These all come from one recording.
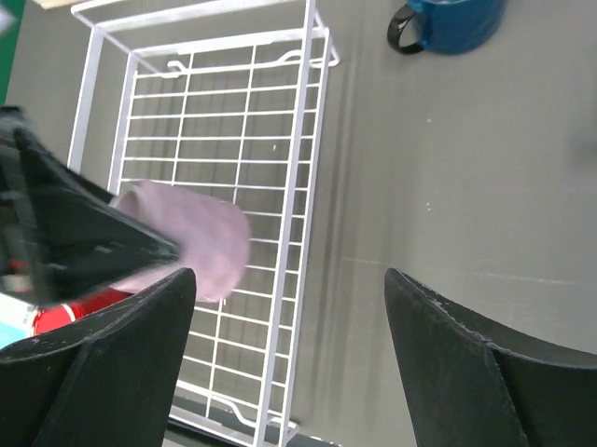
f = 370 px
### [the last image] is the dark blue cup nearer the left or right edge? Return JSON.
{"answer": "right"}

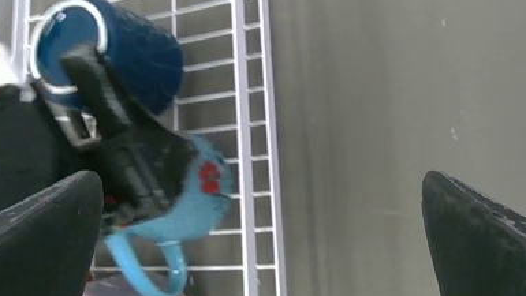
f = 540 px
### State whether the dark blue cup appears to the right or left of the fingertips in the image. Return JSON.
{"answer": "left"}

